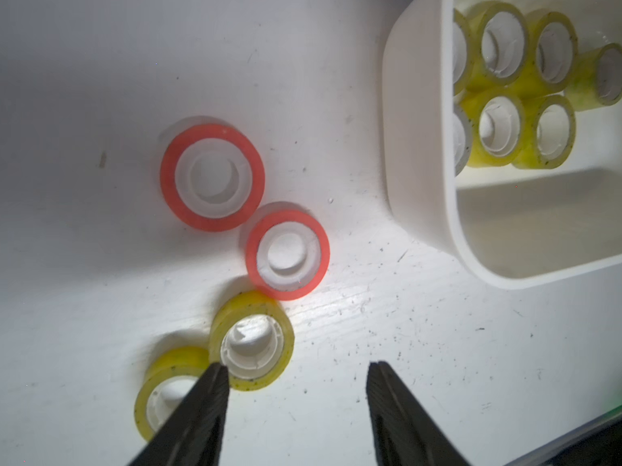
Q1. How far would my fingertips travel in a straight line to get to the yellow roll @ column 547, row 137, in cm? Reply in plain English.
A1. Around 23.9 cm to the yellow roll @ column 547, row 137.

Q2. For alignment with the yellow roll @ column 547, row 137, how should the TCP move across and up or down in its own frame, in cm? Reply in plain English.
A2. It's 18.5 cm to the right and 4.8 cm up.

